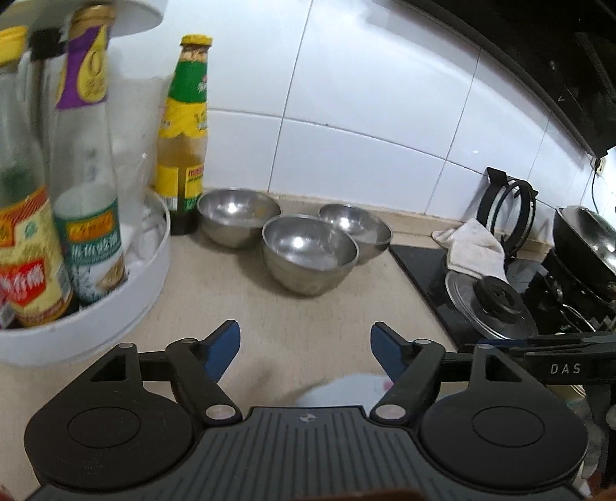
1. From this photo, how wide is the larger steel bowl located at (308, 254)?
10.7 cm.
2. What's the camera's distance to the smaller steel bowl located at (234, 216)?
39.8 cm.
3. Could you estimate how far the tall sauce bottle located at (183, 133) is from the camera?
29.4 cm.
